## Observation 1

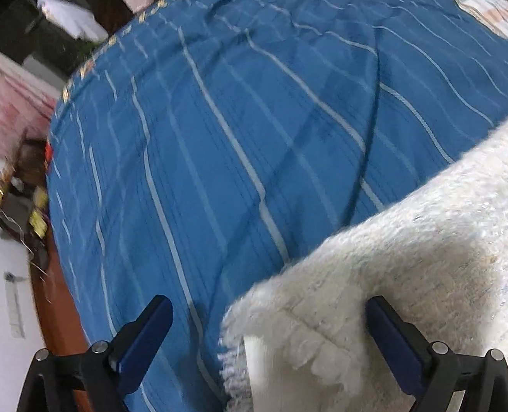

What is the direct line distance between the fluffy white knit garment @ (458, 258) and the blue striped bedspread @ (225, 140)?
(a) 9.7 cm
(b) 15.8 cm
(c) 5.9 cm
b
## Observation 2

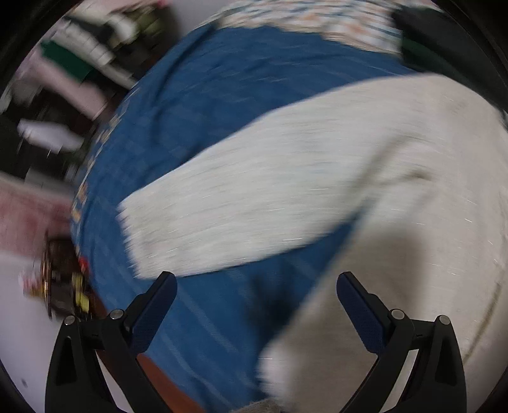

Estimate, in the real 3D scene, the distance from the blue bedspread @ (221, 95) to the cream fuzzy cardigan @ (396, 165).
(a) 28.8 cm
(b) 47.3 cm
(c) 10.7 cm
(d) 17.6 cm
a
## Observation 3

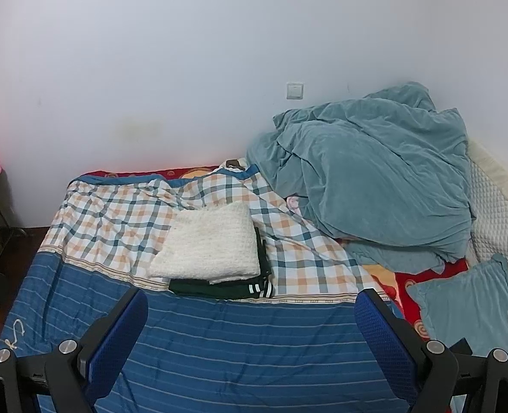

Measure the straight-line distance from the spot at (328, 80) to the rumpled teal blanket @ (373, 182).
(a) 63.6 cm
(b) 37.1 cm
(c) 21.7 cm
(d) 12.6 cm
a
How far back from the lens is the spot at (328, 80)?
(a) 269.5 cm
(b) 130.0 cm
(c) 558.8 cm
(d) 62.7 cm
b
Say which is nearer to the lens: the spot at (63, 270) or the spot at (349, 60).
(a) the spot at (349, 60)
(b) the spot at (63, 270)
b
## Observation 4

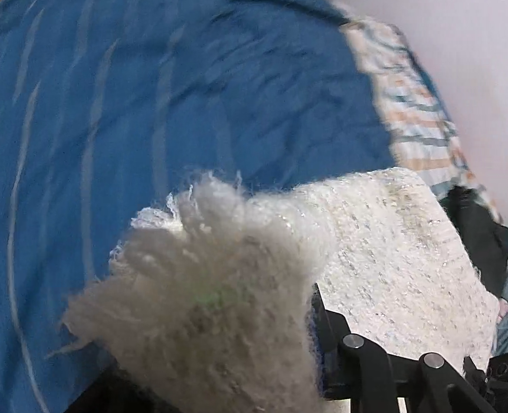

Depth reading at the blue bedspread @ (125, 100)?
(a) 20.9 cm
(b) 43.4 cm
a
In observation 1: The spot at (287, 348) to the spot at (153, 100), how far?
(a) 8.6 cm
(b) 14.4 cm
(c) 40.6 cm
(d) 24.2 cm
d
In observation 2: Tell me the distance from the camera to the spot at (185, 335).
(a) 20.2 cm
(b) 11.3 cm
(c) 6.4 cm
a
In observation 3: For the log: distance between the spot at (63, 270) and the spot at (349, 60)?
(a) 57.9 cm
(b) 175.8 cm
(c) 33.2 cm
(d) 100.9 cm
b
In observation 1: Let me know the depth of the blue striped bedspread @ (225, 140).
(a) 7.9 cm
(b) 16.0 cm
b
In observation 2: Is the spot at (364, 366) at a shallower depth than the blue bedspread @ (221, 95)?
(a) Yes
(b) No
a
